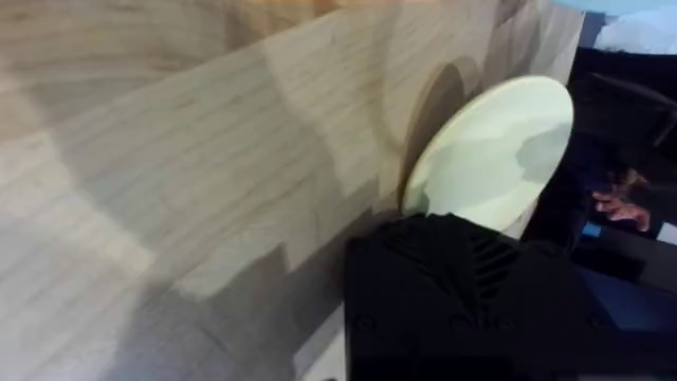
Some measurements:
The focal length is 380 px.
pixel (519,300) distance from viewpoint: 13.7 cm
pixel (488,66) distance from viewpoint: 24.0 cm
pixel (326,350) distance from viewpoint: 17.4 cm
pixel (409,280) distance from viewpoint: 14.2 cm
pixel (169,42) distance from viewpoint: 7.7 cm
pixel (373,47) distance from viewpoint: 13.4 cm
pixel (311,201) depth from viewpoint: 13.1 cm
